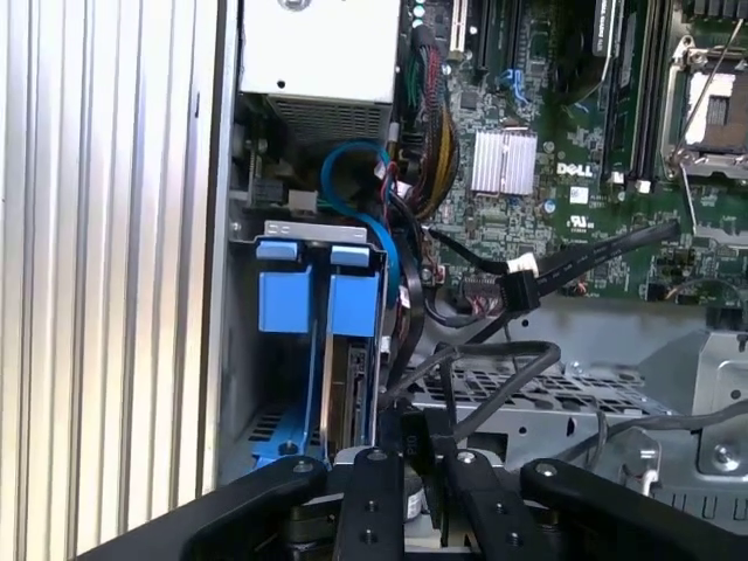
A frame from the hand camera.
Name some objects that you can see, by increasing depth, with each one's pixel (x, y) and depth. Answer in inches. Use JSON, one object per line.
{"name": "black cable", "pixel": [595, 458], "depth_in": 8.6}
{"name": "black cable", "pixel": [662, 422], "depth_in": 9.1}
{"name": "black cable", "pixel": [409, 269], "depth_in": 9.3}
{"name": "black cable", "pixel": [401, 207], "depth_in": 10.0}
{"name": "multicolored wire bundle", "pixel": [427, 95], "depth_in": 10.0}
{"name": "silver heat sink", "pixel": [504, 161], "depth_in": 12.7}
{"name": "black cable", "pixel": [504, 319], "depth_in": 12.8}
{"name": "cpu socket", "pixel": [705, 132], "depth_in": 12.9}
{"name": "black cable", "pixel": [486, 265], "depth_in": 13.0}
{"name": "green motherboard", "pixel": [573, 200], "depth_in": 13.1}
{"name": "black cable", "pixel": [457, 320], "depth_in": 13.1}
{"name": "corrugated metal panel", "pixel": [108, 427], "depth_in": 14.2}

